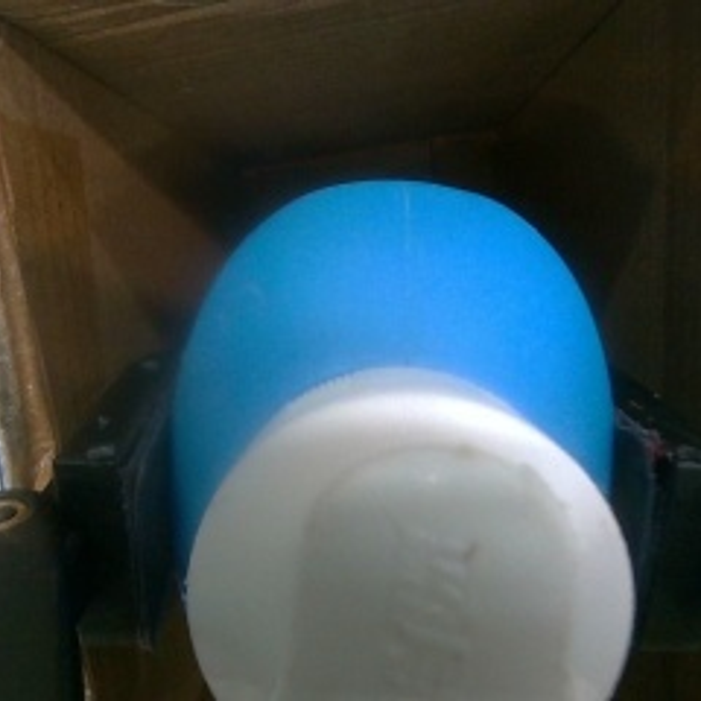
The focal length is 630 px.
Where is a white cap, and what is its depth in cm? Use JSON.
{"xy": [410, 571], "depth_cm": 5.7}
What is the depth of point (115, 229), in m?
0.11
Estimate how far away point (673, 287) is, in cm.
9.4
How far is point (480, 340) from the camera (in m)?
0.07
